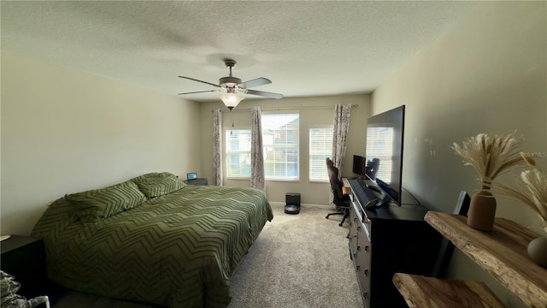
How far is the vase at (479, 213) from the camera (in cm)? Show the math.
Edge pixels: (485, 190), (478, 230)
Actual size ≈ 15.8 cm
Size in pixels = √((485 − 478)² + (230 − 190)²) = 41 px
Focal length ≈ 200 px
Depth = focal length × actual size ÷ size in pixels = 200 × 15.8 ÷ 41 = 77.1 cm
